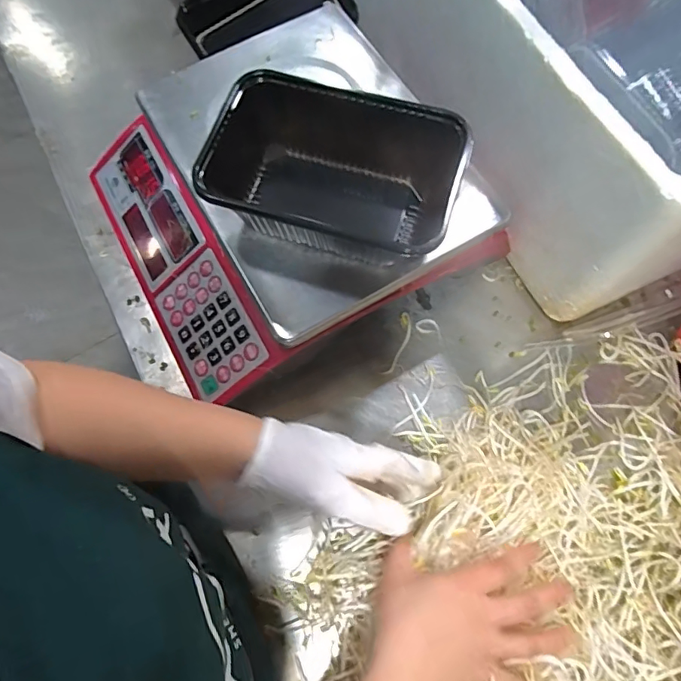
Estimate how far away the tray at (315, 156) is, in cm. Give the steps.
Endpoints: (209, 133), (455, 200)
Physical size: about 19.5 cm
Size in the image = sqrt((455 - 209)^2 + (200 - 133)^2) = 255 px
Focal length: about 490 px
Depth = focal length * physical size / size in the image = 490 * 19.5 / 255 = 37.5 cm
